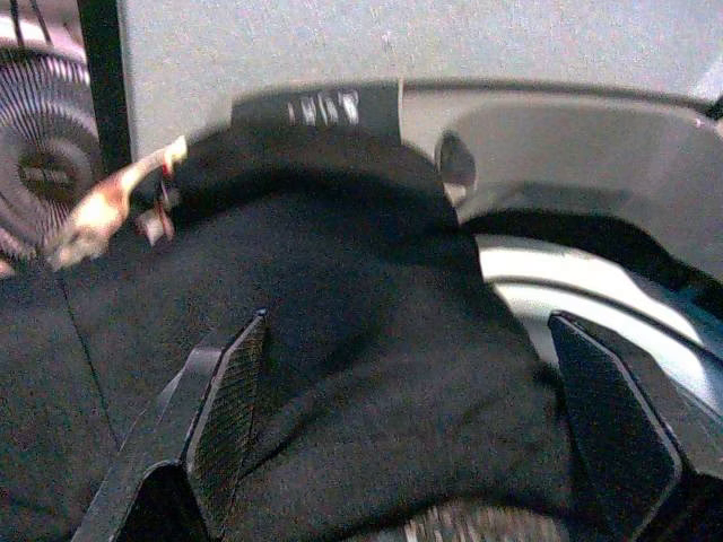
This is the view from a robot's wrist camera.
Pixel <438, 164> is at a depth of 28.0 cm.
Pixel <68, 481> is at a depth of 9.1 cm.
Pixel <103, 43> is at a depth of 45.6 cm.
Pixel <140, 143> is at a depth of 53.0 cm.
Pixel <20, 455> is at a depth of 9.4 cm.
Pixel <31, 395> is at a depth of 10.2 cm.
Pixel <320, 224> is at a depth of 14.8 cm.
